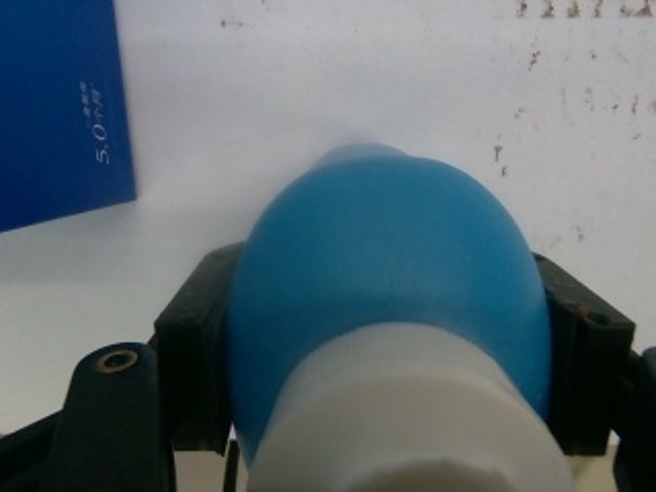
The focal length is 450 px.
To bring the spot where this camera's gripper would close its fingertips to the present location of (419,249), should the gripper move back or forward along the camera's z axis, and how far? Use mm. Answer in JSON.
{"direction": "back", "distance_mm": 41}

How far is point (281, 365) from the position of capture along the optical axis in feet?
0.235

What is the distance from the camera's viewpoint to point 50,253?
0.233m

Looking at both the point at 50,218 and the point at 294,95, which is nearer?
the point at 50,218

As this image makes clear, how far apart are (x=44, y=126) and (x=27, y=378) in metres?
0.162

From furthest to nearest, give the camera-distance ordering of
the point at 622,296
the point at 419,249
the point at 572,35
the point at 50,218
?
the point at 622,296, the point at 572,35, the point at 50,218, the point at 419,249

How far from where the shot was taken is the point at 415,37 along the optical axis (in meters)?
0.204

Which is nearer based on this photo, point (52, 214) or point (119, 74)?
point (52, 214)

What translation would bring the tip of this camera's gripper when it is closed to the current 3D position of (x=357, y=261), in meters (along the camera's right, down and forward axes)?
(-0.005, -0.005, -0.041)

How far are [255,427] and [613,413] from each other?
6.1 cm

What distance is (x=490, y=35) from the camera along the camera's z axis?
0.663 feet

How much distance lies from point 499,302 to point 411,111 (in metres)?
0.156

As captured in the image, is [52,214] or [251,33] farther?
[251,33]

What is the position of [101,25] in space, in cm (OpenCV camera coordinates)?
(-9.9, -9.6, 19.3)

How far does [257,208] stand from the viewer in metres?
0.224

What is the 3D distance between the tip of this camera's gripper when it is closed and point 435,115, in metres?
0.127

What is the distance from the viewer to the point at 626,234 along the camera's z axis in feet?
0.725

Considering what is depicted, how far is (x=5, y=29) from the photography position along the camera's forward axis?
139 millimetres

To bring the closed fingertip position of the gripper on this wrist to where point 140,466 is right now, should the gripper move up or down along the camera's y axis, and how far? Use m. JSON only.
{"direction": "down", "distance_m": 0.017}

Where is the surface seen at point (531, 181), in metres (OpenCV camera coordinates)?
(0.099, -0.031, 0.216)

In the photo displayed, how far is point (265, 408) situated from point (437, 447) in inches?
1.38

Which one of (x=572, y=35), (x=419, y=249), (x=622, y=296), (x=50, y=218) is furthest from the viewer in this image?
(x=622, y=296)

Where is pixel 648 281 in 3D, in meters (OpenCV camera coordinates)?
(0.164, 0.018, 0.226)

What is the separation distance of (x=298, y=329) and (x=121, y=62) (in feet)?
0.639

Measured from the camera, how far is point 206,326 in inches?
2.89

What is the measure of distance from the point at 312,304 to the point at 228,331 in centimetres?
1.9

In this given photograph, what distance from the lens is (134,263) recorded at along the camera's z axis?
0.763 ft
